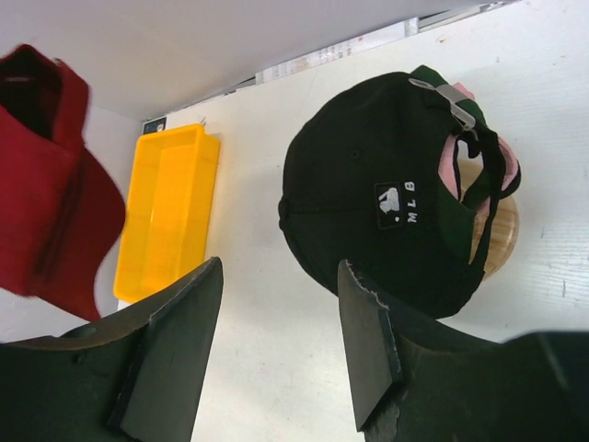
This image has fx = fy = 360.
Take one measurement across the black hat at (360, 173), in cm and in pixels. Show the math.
Real span ~ 15.7 cm
Endpoints: (289, 148), (492, 220)
Span in the image = sqrt((492 - 289)**2 + (220 - 148)**2) = 215 px
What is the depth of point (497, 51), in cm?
42.8
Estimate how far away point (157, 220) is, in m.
0.85
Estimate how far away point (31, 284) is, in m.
0.26
